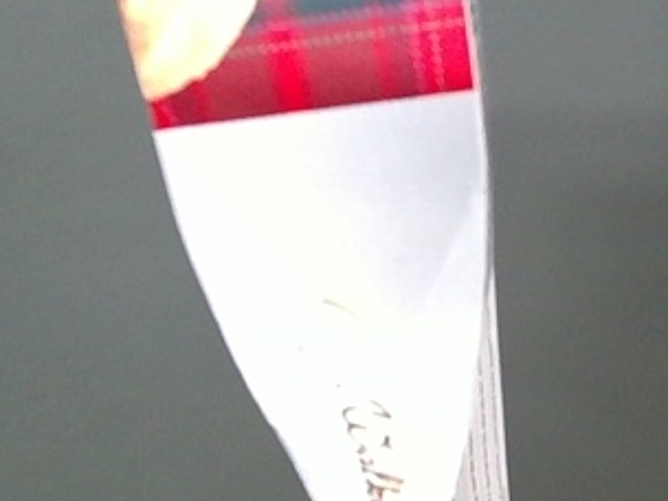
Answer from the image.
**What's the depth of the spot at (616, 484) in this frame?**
59.9cm

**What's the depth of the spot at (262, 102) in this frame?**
12.9cm

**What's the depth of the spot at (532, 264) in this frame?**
56.0cm

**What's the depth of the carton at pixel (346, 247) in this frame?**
13.1cm

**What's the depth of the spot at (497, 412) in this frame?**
59.0cm

